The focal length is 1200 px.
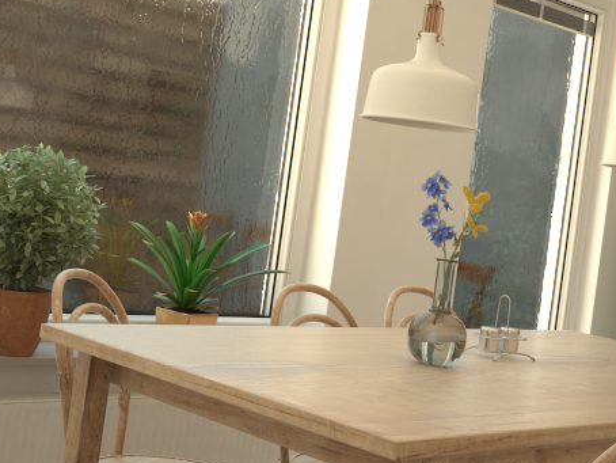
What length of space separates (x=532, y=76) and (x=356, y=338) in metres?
2.56

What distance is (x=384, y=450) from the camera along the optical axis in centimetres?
165

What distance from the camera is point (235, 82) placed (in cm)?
390

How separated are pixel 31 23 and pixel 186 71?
22.3 inches

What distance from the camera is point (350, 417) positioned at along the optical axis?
1.76 m

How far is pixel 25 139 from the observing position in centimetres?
339

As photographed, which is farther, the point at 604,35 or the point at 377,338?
the point at 604,35

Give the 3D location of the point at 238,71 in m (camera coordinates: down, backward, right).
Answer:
(-0.52, -3.90, -0.23)

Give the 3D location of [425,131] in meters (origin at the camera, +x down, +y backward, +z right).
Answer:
(-0.36, -4.32, 0.42)

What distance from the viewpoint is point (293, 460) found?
2926 mm

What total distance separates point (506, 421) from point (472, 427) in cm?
11

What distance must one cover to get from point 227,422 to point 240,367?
100mm

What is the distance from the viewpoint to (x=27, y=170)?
316 centimetres

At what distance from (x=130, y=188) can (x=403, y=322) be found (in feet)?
3.07

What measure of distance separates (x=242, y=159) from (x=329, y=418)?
90.5 inches

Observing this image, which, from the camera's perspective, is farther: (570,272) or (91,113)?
(570,272)

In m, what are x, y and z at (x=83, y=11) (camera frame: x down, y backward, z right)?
(-0.64, -3.47, -0.65)

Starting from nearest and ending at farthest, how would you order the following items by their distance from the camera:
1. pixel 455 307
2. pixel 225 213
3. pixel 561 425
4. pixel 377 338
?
pixel 561 425 < pixel 377 338 < pixel 225 213 < pixel 455 307

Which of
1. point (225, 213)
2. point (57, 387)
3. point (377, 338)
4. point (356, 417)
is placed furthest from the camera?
point (225, 213)

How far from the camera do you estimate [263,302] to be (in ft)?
13.5

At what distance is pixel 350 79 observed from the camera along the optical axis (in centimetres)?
407

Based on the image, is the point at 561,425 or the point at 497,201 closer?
the point at 561,425

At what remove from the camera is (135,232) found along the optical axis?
3.70 meters
